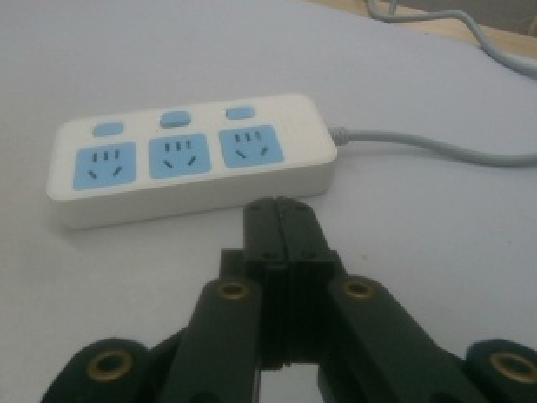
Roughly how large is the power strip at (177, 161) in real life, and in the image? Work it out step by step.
Real span ≈ 16.5 cm
Edge pixels: (49, 177), (332, 142)
Apparent span = √((332 - 49)² + (177 - 142)²) = 285 px
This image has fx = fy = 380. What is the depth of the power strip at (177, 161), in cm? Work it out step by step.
Distance from the camera = focal length × real span / apparent span = 380 × 16.5 / 285 = 22.0 cm
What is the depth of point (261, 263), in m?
0.082
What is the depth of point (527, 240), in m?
0.217
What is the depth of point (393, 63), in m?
0.340
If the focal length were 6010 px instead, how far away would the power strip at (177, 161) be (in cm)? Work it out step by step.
Distance from the camera = focal length × real span / apparent span = 6010 × 16.5 / 285 = 347.9 cm
